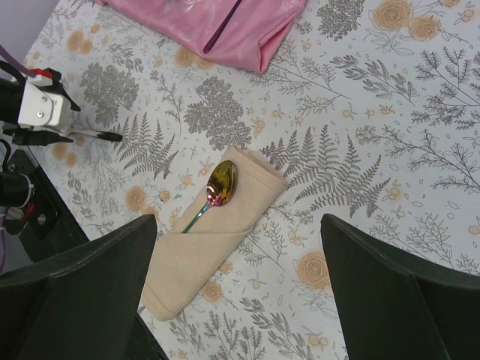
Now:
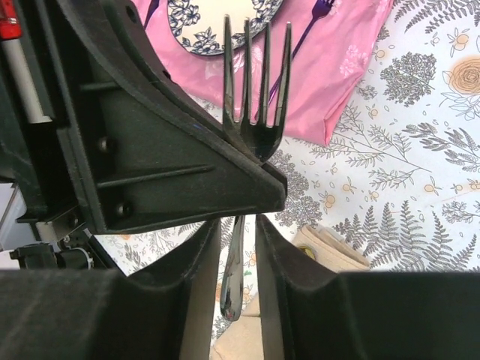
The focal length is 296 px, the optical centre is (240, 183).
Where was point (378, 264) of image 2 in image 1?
[295, 184]
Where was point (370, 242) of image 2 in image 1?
[290, 164]
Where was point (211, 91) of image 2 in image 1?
[166, 23]
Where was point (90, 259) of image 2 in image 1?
[31, 185]
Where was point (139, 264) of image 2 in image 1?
[79, 191]
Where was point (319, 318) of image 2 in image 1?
on the gripper
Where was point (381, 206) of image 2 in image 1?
[304, 130]
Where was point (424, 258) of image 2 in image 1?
[335, 177]
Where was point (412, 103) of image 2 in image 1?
[341, 37]
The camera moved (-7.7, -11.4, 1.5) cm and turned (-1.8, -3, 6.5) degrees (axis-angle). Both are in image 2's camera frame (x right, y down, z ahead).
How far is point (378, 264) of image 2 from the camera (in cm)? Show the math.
Same point in image 1: (295, 184)
Lens distortion: small
Without the rotation = (295, 184) rotated by (1.8, 3, -6.5) degrees = (310, 167)
Disparity in y = 167 - 264 = -97 px
Pixels from centre = 167 - 183 = -16 px
Depth = (focal length * move down - pixels from centre * move ahead) / disparity = (296 * (-11.4) - (-16) * 1.5) / (-97) = (-3374.4 - (-24)) / (-97) = -3350.4 / (-97) = 34.5 cm
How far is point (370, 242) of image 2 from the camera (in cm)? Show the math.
Same point in image 1: (290, 164)
Lens distortion: small
Without the rotation = (290, 164) rotated by (1.8, 3, -6.5) degrees = (303, 148)
Disparity in y = 148 - 242 = -94 px
Pixels from centre = 148 - 183 = -35 px
Depth = (focal length * move down - pixels from centre * move ahead) / disparity = (296 * (-11.4) - (-35) * 1.5) / (-94) = (-3374.4 - (-52.5)) / (-94) = -3321.9 / (-94) = 35.3 cm
